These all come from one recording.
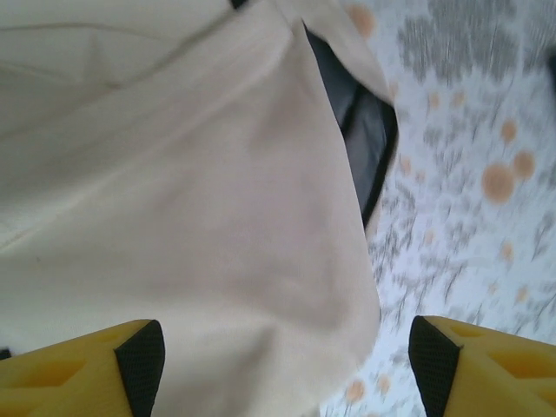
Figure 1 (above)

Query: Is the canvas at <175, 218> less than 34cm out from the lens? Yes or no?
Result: Yes
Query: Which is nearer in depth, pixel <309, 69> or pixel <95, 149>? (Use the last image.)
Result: pixel <95, 149>
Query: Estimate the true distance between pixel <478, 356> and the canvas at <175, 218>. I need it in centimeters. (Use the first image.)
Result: 16.5
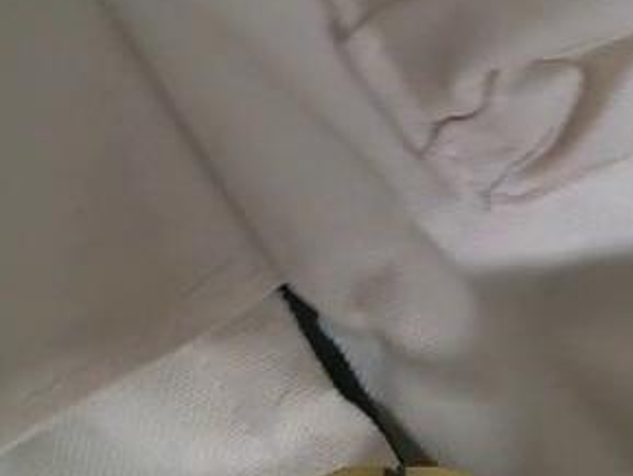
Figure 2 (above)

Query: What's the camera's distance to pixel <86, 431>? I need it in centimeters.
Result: 13.0
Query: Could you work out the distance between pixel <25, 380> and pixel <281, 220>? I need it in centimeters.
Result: 4.4
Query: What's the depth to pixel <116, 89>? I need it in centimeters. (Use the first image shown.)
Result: 19.2
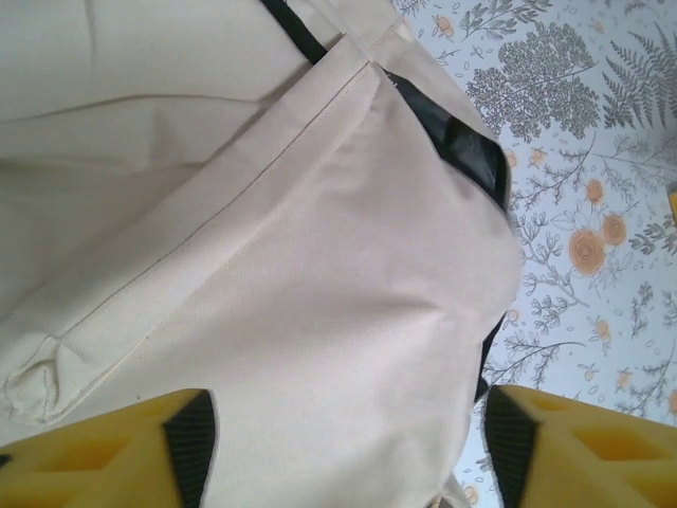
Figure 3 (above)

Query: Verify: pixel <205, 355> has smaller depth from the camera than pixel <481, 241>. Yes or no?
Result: Yes
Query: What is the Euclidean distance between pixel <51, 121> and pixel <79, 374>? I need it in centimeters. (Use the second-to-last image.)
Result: 3.7
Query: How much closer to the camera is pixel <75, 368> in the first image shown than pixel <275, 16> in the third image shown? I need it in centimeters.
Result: 14.1
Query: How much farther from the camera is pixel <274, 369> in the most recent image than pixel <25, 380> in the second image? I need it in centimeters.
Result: 7.3
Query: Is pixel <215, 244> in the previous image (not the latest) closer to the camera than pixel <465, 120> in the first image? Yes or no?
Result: Yes
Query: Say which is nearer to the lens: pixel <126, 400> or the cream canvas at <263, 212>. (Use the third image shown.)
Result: pixel <126, 400>
